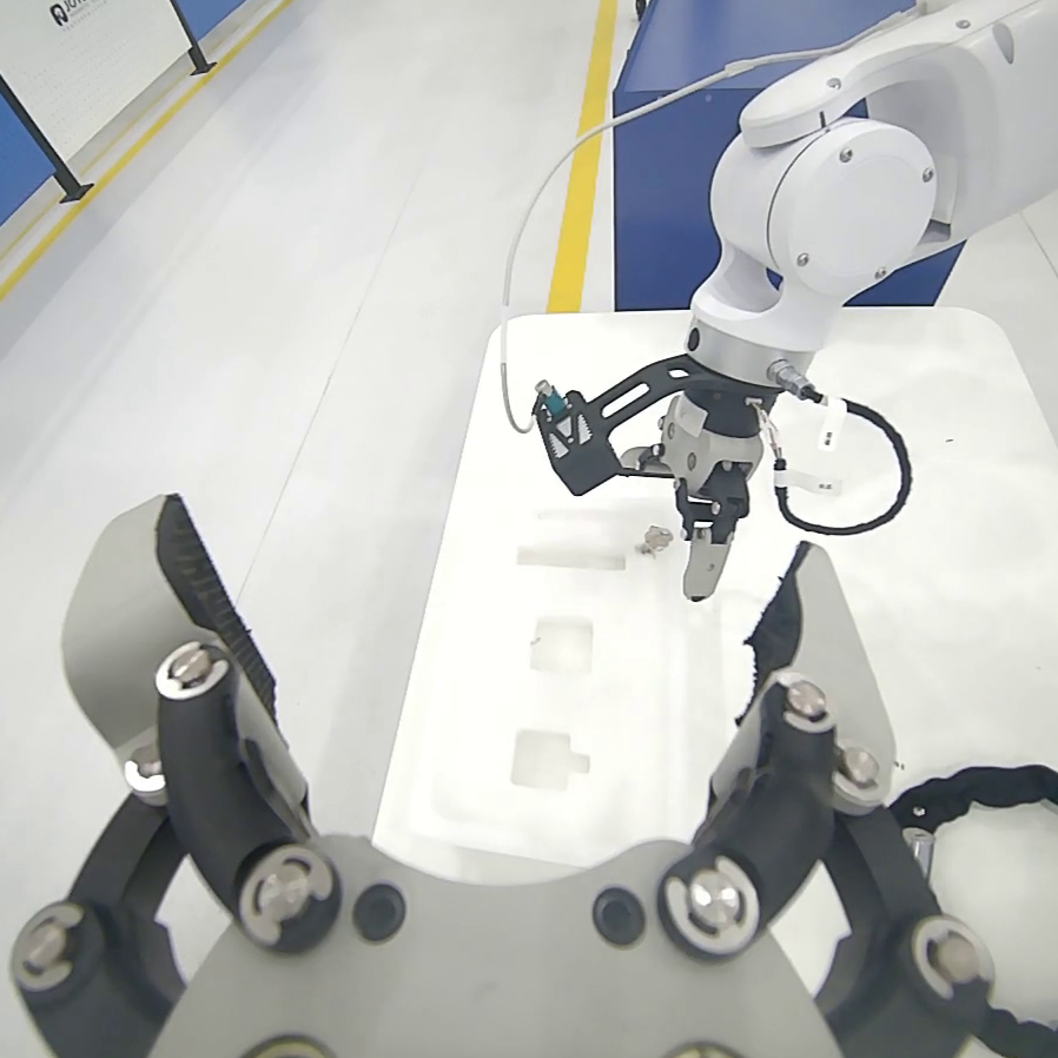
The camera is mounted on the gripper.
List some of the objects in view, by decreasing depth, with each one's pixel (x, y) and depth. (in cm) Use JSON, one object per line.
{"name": "small metal part", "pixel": [920, 841], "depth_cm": 34.3}
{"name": "small metal part", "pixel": [191, 670], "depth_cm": 8.3}

